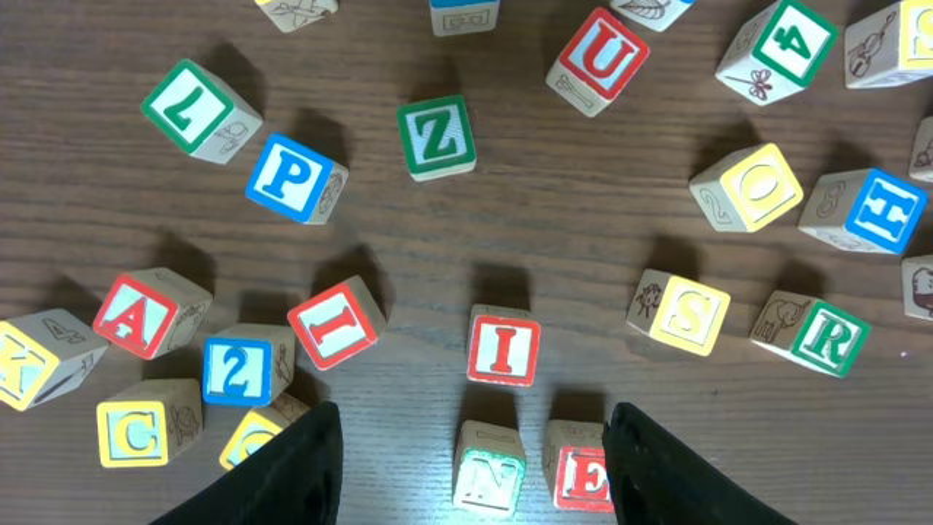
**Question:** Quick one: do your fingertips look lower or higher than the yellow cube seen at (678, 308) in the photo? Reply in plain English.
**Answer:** The fingertips are lower in the photo.

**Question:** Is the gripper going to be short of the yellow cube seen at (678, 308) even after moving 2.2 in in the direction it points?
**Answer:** yes

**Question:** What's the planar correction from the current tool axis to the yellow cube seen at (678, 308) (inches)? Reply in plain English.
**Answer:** It's 3.7 in right and 1.5 in down in the gripper's frame.

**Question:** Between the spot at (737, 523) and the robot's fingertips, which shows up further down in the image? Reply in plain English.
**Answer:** In the image, the spot at (737, 523) appears further down.

